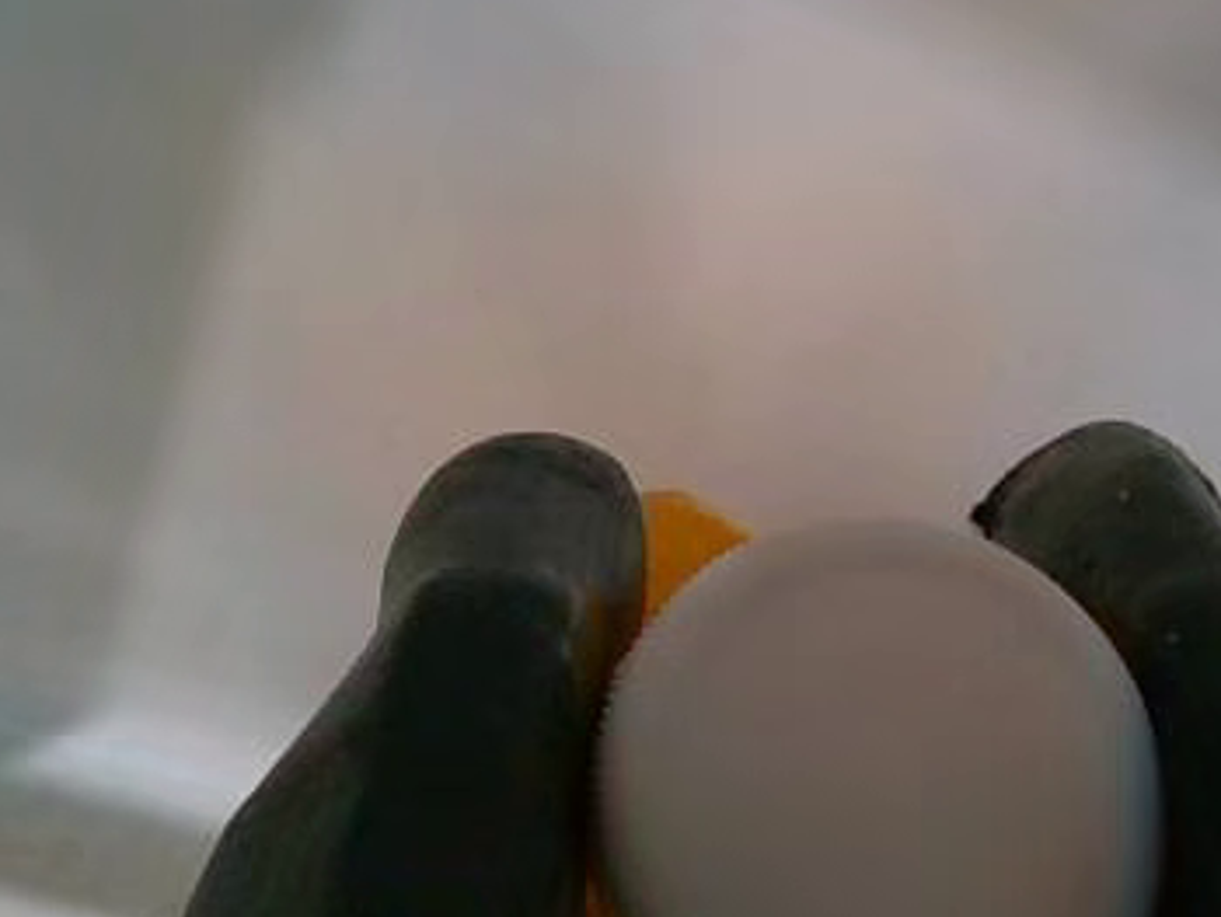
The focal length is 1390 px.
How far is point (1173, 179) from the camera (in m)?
0.137
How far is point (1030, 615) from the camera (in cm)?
7.3
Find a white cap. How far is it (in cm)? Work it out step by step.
Location: (880, 761)
Endpoints: (601, 817), (1156, 817)
Apparent size = 1156 - 601 = 555 px
Real size ≈ 2.7 cm
Depth = focal length × real size / apparent size = 1390 × 2.7 / 555 = 6.8 cm
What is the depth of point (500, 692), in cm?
6.8
